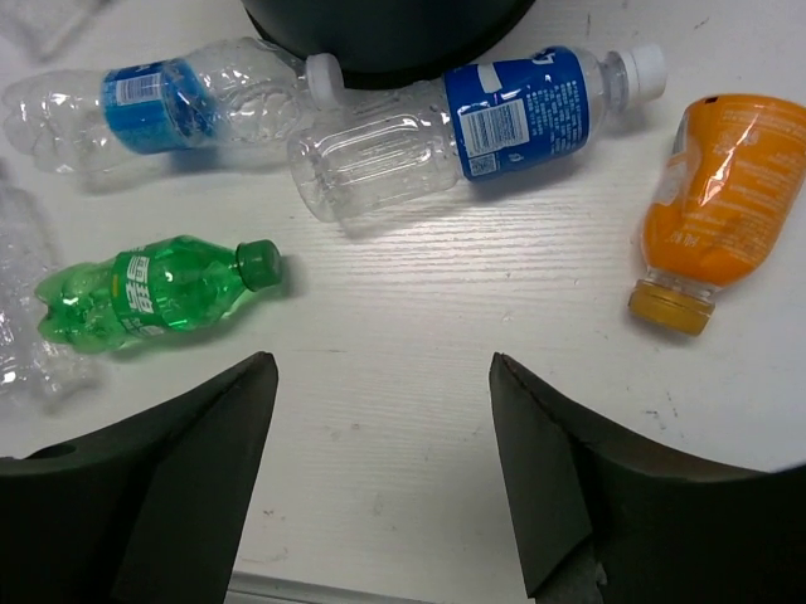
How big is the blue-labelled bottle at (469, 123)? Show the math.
Physical size ≈ 22.0 cm
Endpoints: (294, 173), (665, 69)
Size in pixels = √((665 − 294)² + (173 − 69)²) = 385 px
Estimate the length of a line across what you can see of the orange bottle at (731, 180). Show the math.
Physical size ≈ 11.7 cm
Endpoints: (676, 330), (762, 97)
Size in pixels = √((762 − 676)² + (330 − 97)²) = 248 px
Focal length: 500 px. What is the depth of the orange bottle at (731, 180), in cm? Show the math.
Distance from the camera = focal length × physical size / size in pixels = 500 × 11.7 / 248 = 23.6 cm
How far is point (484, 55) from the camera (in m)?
0.32
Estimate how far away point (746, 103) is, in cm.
22.9
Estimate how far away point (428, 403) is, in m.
0.32
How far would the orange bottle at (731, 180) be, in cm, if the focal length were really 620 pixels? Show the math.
Distance from the camera = focal length × physical size / size in pixels = 620 × 11.7 / 248 = 29.2 cm
